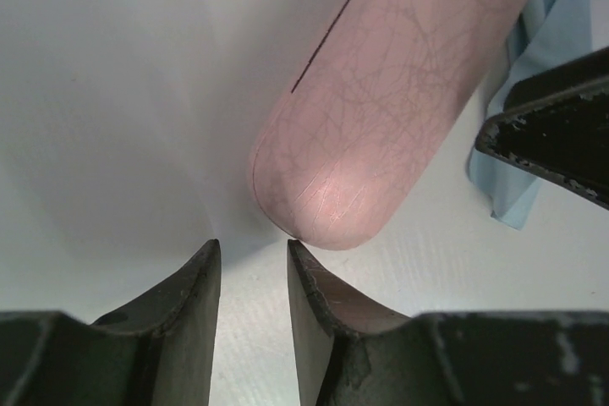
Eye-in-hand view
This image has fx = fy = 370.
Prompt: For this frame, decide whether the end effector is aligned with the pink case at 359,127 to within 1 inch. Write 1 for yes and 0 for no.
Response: 0

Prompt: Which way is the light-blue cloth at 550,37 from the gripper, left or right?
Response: Relative to my fingers, the light-blue cloth is on my right.

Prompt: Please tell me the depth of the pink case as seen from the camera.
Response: From the viewpoint of this photo, the pink case is 4.9 inches away.

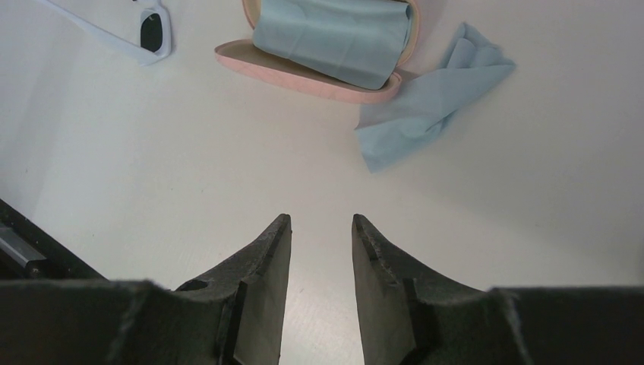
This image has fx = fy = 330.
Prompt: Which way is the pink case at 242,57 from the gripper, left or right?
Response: Relative to my fingers, the pink case is on my left.

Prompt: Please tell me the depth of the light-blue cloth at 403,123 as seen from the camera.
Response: From the viewpoint of this photo, the light-blue cloth at 403,123 is 9.5 inches away.

